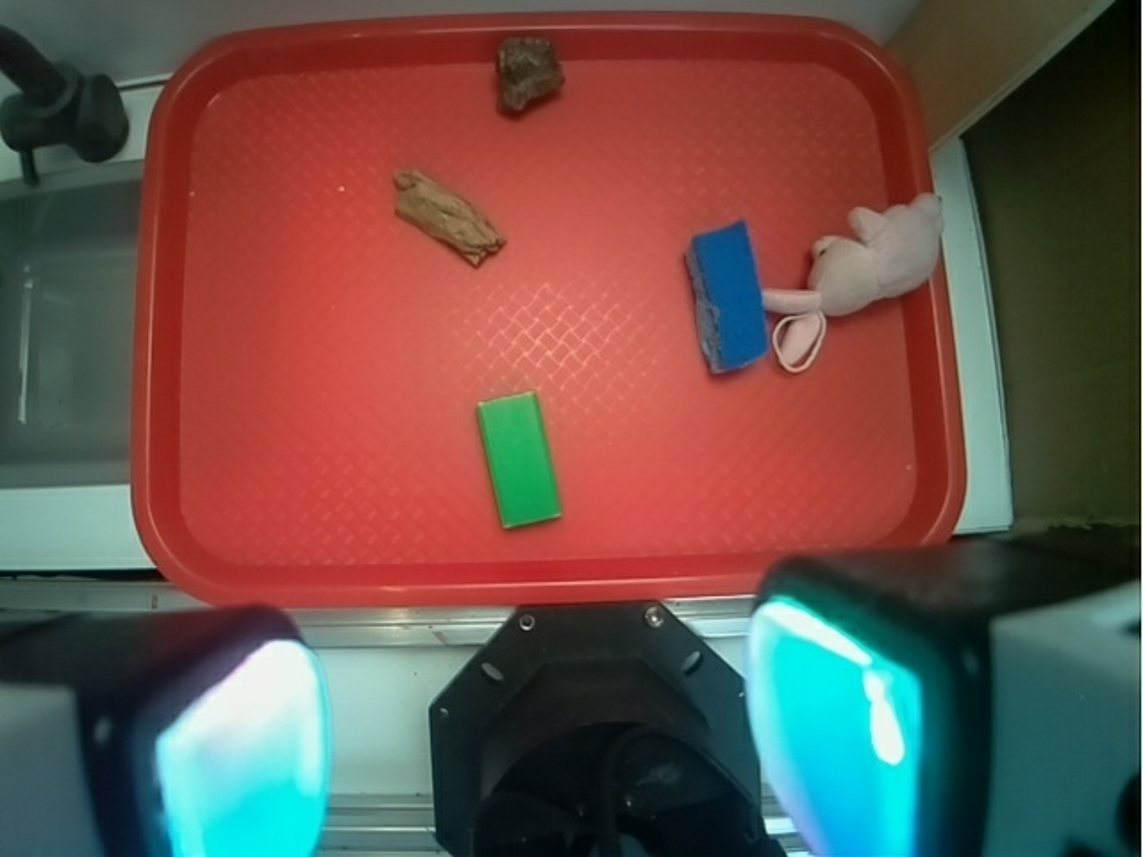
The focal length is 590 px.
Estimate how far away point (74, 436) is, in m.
0.31
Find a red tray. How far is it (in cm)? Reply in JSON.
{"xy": [302, 447], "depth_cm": 29.1}
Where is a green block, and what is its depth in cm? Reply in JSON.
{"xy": [520, 457], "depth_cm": 28.9}
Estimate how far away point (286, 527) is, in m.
0.29
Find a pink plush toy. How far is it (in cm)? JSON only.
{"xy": [876, 256], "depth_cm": 28.5}
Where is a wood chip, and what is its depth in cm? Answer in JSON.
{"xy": [447, 215], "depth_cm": 29.8}
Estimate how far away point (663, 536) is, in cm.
29.4
